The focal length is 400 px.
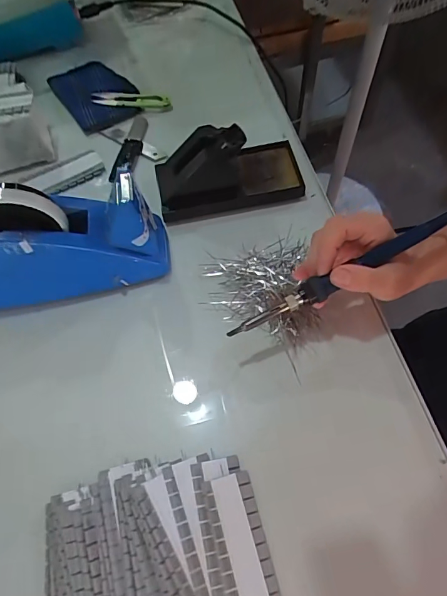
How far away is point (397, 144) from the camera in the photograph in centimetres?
141.6

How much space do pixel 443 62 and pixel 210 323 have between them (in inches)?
55.84

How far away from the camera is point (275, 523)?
315 millimetres

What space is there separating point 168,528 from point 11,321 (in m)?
0.250

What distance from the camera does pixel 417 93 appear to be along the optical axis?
1349 mm

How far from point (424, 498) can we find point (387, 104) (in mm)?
1319

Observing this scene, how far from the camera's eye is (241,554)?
0.991 ft

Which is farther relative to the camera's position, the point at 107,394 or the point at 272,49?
the point at 272,49

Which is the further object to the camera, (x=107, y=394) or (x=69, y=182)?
(x=69, y=182)

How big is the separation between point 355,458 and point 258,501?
8.9 cm

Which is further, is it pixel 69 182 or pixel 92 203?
pixel 69 182

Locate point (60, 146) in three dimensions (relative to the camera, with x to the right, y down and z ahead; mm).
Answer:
(-204, -189, 505)

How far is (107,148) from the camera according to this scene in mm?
505

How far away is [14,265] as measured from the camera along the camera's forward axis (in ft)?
1.191

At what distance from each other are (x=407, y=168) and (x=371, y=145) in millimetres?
227

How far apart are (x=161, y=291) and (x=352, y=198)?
116.5 centimetres

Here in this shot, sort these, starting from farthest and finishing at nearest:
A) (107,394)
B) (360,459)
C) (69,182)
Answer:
(69,182) → (107,394) → (360,459)

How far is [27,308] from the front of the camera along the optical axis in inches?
16.09

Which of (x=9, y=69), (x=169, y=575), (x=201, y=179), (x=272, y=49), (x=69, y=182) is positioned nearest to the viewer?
(x=169, y=575)

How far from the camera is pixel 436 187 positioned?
1573mm

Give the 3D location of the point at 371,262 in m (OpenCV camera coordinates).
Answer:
(0.124, -0.030, 0.338)

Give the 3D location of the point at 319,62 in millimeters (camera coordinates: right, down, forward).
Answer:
(297, -727, 1247)

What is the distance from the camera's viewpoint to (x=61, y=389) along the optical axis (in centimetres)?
39.1
